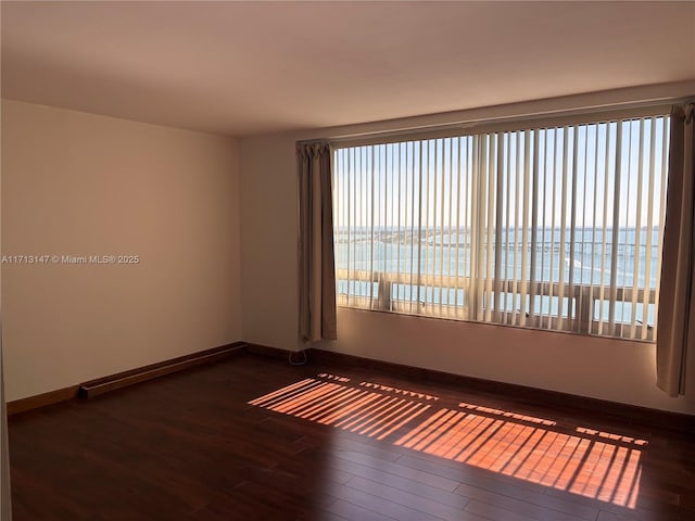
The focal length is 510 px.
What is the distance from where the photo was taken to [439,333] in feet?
15.2

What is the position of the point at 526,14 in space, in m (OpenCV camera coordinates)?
(0.81, -1.12, 2.32)

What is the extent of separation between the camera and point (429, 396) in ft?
14.0

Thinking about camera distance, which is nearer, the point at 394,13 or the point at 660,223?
the point at 394,13

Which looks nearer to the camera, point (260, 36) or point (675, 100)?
point (260, 36)

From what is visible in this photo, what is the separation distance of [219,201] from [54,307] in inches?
78.9

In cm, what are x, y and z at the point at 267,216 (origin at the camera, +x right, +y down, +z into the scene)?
(-87, -48, 554)

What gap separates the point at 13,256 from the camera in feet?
12.7

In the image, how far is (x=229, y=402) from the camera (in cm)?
417

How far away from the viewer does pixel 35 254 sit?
3988 mm

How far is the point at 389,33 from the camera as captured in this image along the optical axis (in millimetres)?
2527

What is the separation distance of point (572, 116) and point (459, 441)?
8.25ft

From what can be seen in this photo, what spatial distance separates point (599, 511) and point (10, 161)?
4.47 m

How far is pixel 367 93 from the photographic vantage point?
3.71 m

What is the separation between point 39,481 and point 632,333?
396cm

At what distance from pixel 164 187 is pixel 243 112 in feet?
3.99

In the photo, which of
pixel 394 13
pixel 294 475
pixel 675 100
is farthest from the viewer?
pixel 675 100

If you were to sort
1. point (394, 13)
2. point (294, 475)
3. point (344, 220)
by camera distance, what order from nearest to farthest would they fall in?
1. point (394, 13)
2. point (294, 475)
3. point (344, 220)

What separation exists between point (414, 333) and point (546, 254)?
142cm

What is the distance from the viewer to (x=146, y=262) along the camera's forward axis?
4.80 metres

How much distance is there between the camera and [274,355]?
18.2 feet

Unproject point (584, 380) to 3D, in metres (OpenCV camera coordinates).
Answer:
(1.83, 0.93, 3.95)
